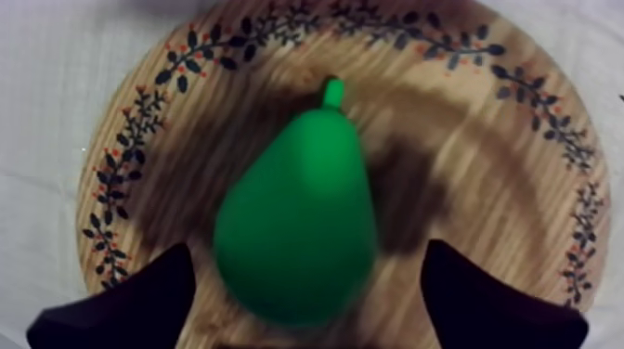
Find the depth of the green pear @ (302,220). No need to be exact.
Approximately 0.12m.
What distance is the surface at (513,211) from the camera at? No need to be exact.
0.16m.
How far from the camera would you say the round wooden board @ (484,139) is? No need to be exact.
It's roughly 0.15m from the lens.
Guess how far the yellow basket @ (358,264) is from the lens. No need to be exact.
I don't see any yellow basket in this image.
Let me know the depth of the surface at (501,153). No need to be exact.
The surface at (501,153) sits about 0.15m away.
